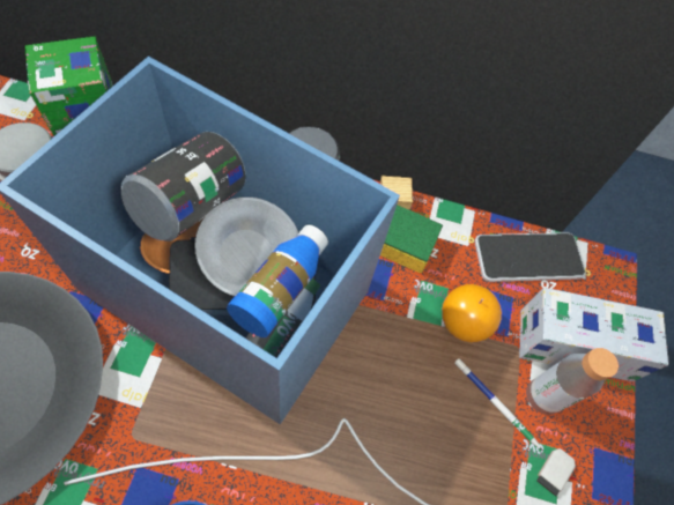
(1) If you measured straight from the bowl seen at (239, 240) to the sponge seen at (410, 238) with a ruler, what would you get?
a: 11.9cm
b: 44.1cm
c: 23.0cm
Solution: c
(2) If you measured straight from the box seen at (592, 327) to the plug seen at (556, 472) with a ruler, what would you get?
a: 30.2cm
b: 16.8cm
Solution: b
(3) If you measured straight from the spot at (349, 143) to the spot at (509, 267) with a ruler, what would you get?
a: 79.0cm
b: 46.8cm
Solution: b
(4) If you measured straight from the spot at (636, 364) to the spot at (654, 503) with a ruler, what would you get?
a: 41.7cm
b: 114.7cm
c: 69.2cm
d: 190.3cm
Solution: b
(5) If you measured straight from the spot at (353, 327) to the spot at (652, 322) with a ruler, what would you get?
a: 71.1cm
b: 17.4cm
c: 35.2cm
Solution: c
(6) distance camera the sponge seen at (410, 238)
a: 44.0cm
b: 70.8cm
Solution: b
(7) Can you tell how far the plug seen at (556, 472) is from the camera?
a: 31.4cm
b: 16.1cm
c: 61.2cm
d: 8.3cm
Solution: c
